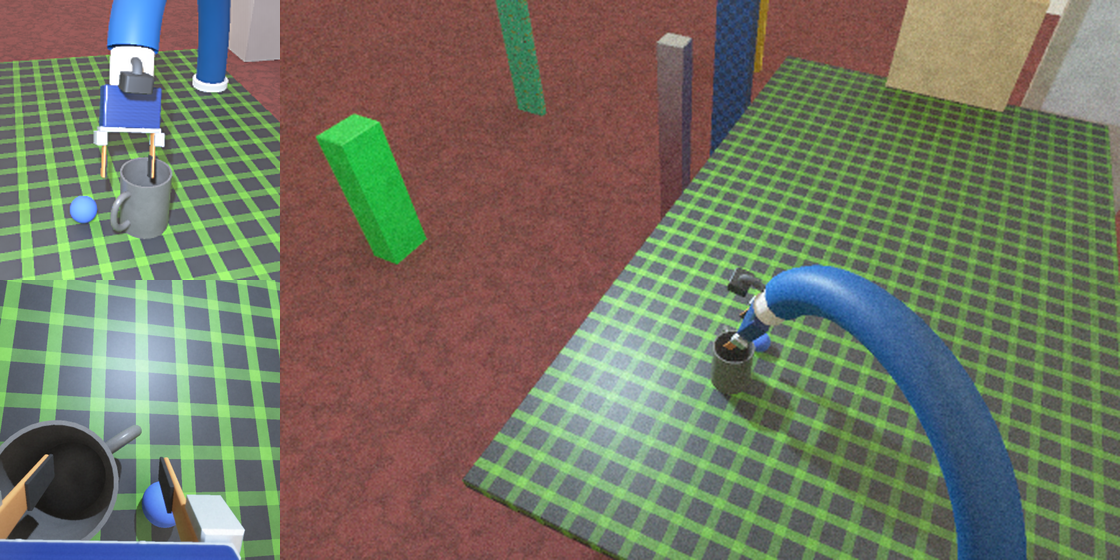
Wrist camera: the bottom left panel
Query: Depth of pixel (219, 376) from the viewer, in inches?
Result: About 11.1 inches.
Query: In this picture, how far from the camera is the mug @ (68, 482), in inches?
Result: Estimated at 8.3 inches.
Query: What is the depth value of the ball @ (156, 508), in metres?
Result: It's about 0.190 metres away.
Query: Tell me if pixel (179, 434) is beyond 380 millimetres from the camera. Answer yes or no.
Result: no
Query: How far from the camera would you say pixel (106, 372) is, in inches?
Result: About 9.8 inches from the camera.
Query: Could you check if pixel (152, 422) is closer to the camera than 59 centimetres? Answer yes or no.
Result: yes
